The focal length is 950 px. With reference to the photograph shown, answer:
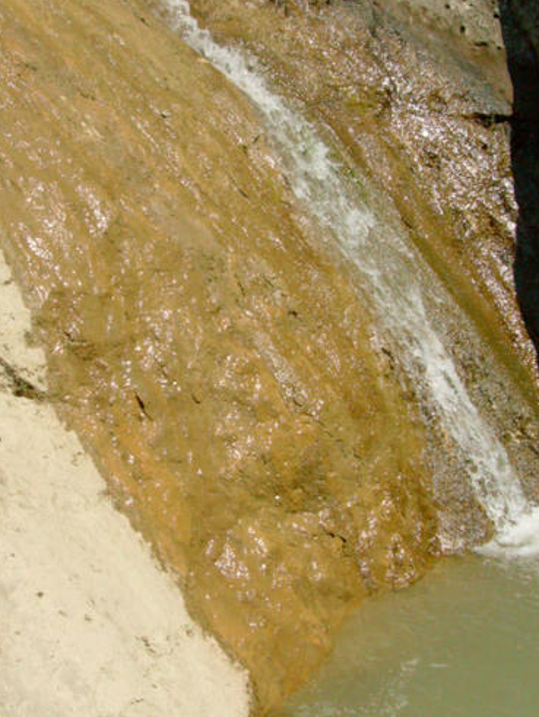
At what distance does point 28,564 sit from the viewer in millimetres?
3312

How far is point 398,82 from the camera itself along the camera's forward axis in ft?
22.1

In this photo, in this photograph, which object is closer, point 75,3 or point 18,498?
point 18,498

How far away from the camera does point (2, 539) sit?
3.29m

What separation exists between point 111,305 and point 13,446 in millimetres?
875

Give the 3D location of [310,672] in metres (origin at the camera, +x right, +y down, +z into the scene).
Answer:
(0.16, 1.27, 3.96)

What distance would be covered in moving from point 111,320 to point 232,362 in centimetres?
63

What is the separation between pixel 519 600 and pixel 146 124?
3.03 metres

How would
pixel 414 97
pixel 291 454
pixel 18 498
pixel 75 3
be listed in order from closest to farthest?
pixel 18 498
pixel 291 454
pixel 75 3
pixel 414 97

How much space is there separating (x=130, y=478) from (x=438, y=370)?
2341 millimetres

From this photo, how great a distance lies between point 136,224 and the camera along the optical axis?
447 centimetres

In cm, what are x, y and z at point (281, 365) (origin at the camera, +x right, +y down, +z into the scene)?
(5, 3, 464)

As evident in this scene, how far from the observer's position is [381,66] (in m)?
6.77

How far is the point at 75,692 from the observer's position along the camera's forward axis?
316 cm

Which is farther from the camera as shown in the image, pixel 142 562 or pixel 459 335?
pixel 459 335

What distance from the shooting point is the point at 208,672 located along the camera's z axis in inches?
143

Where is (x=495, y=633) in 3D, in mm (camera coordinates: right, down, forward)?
(994, 1207, 4341)

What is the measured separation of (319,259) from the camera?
538 cm

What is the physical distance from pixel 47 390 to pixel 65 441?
0.73 feet

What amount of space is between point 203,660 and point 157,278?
5.59ft

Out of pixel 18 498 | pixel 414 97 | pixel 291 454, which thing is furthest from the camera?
pixel 414 97

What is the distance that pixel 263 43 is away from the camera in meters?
6.47

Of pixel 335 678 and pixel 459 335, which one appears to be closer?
pixel 335 678
